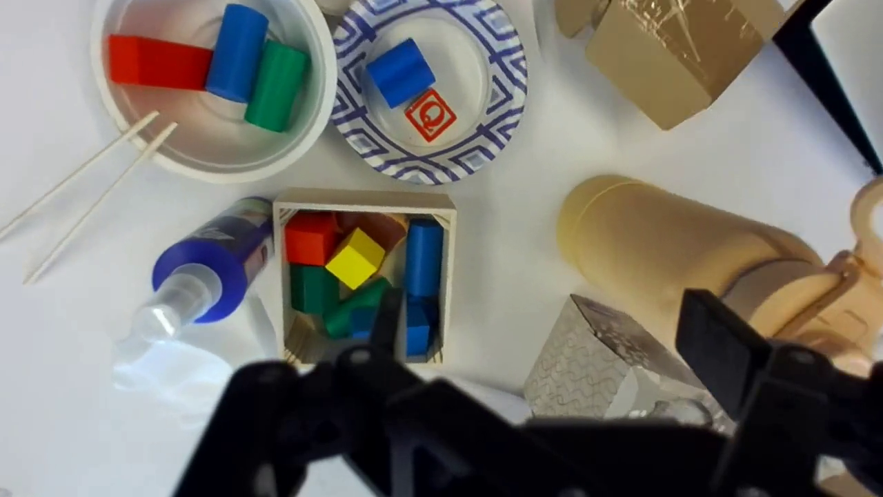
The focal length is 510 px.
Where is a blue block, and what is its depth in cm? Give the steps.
Pixel: (400, 71)
Opposite edges: (377, 88), (425, 60)
Size in the image = √((425 - 377)² + (88 - 60)²) = 56 px
Physical size ≈ 4.0 cm
Distance = focal length × physical size / size in the image = 510 × 4.0 / 56 = 36.4 cm
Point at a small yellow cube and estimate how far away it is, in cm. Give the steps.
Pixel: (356, 259)
Opposite edges: (340, 279), (373, 240)
Size in the image = √((373 - 340)² + (279 - 240)²) = 51 px
Physical size ≈ 4.0 cm
Distance = focal length × physical size / size in the image = 510 × 4.0 / 51 = 40.0 cm
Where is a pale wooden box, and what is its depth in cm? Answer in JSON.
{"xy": [308, 344], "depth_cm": 41.0}
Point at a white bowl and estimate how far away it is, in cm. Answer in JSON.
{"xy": [219, 149], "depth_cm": 37.5}
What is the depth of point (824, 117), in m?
0.450
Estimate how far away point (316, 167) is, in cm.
41.7
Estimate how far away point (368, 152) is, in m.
0.380
